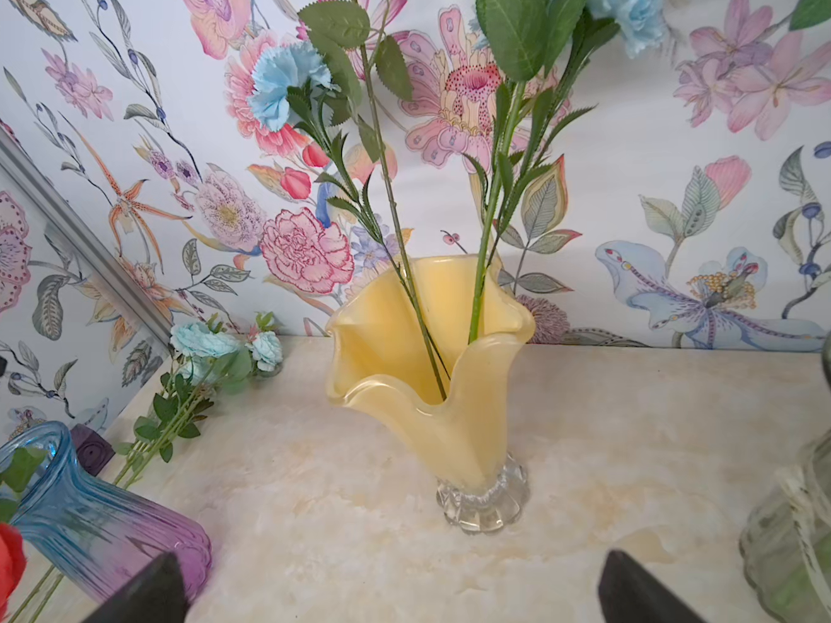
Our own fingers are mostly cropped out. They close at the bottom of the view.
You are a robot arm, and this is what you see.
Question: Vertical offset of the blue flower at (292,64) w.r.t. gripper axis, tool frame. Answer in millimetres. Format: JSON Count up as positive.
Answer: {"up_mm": 118}

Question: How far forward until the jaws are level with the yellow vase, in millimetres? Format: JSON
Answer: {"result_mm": 176}

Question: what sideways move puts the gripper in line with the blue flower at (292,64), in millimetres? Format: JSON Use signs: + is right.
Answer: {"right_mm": -72}

